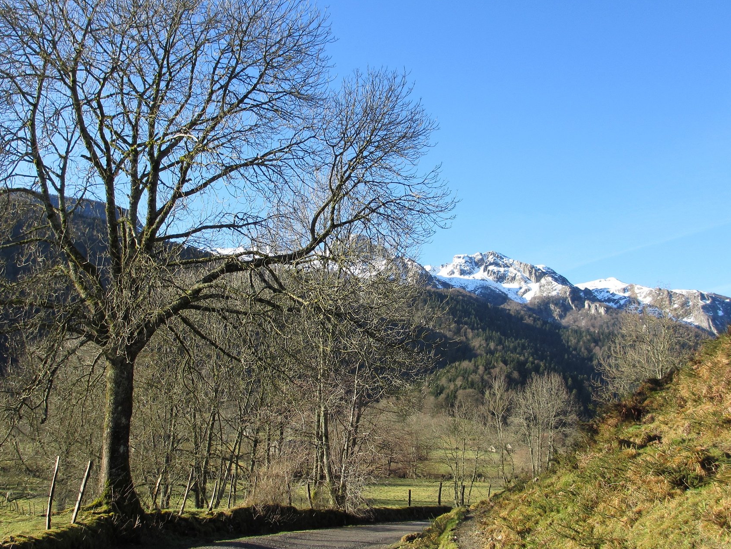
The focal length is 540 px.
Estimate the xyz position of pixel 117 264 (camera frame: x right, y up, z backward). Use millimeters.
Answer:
(-4286, 170, -9411)

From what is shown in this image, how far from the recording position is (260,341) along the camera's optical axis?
11056mm

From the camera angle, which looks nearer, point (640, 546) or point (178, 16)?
point (640, 546)

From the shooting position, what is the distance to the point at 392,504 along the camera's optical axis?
98.1 feet

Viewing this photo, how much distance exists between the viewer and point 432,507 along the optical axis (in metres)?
28.1

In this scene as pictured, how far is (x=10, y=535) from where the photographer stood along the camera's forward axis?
7050 millimetres

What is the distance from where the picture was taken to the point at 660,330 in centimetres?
2779

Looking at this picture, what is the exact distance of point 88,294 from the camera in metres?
9.13

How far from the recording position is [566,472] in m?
8.41

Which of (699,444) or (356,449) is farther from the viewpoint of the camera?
(356,449)

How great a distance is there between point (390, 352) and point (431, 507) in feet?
71.2

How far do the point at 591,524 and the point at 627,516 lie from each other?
492 millimetres

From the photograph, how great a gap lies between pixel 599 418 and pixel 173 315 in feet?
26.1

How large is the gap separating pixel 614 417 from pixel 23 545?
8929 mm

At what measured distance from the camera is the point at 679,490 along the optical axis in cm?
603

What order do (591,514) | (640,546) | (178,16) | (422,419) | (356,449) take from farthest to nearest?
1. (422,419)
2. (356,449)
3. (178,16)
4. (591,514)
5. (640,546)

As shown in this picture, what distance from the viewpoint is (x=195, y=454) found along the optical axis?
1708cm

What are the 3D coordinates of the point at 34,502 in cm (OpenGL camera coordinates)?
(-1677, -1157, -2738)

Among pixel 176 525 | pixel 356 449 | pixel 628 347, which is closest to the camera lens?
pixel 176 525

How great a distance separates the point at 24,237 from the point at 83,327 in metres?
1.73

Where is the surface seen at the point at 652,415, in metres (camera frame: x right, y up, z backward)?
(4.63, -2.27, -8.54)

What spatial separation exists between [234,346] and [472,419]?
34.2 meters

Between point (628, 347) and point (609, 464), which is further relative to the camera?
point (628, 347)
